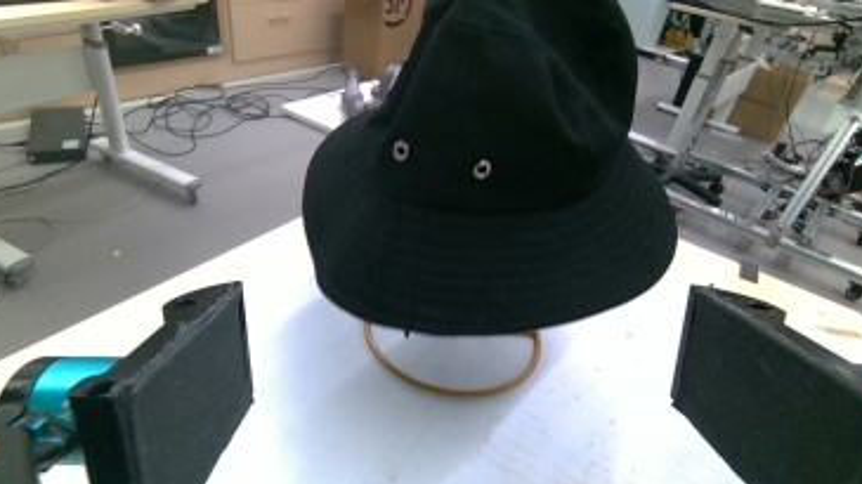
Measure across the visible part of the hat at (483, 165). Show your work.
Real size ≈ 19.6 cm
Edge pixels: (304, 205), (627, 133)
Apparent size = √((627 − 304)² + (205 − 133)²) = 331 px
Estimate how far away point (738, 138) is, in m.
2.98
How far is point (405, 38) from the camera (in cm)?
286.4
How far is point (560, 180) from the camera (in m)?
0.27
